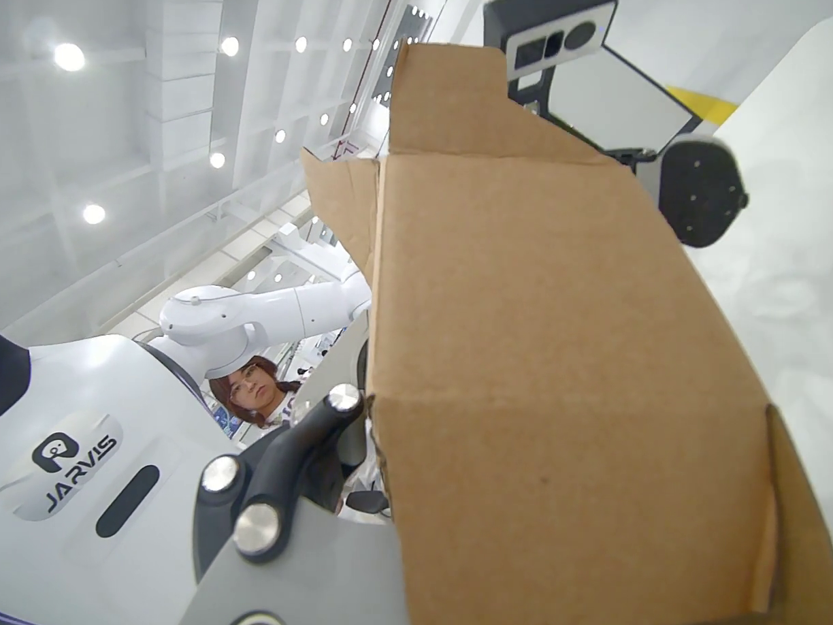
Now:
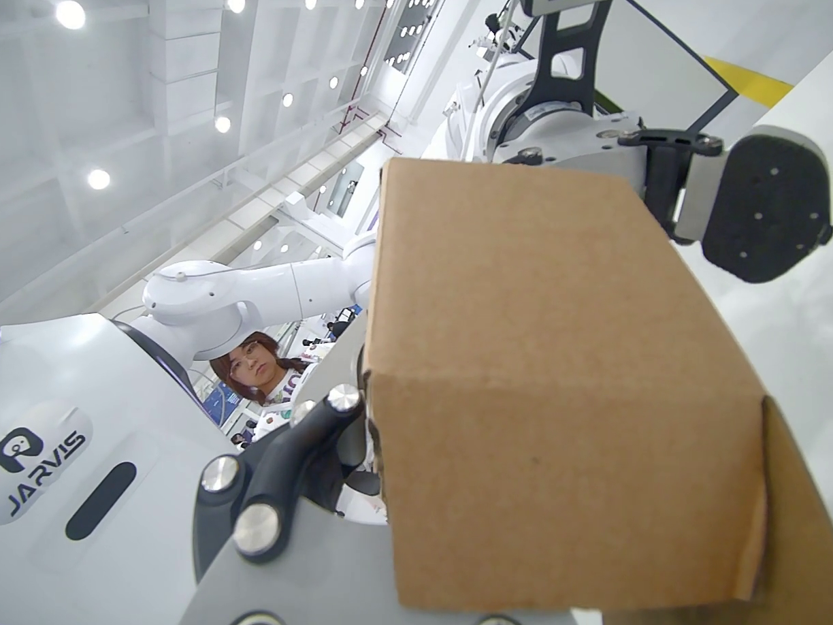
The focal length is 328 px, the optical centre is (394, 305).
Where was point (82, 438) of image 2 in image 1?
[114, 442]
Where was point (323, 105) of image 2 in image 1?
[315, 141]
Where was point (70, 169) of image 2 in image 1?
[65, 205]
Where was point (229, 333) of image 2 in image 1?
[237, 353]
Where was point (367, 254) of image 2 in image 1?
[362, 278]
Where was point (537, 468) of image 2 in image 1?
moved
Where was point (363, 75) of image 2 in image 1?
[352, 112]
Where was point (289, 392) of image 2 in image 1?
[288, 412]
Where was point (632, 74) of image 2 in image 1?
[599, 108]
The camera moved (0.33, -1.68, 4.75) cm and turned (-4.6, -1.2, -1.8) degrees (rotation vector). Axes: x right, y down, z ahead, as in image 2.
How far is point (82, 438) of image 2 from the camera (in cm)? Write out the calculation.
Same point in image 1: (114, 442)
Lens distortion: too large to triangulate
Estimated depth ≈ 26.3 cm
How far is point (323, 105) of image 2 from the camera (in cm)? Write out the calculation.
Same point in image 1: (315, 141)
Lens distortion: small
With the camera's turn undone = (315, 141) rotated by (4.6, 1.2, 1.8) degrees = (325, 105)
Disparity in x = 325 − 323 = 2 px, too small to triangulate
Estimated depth ≈ 632.8 cm
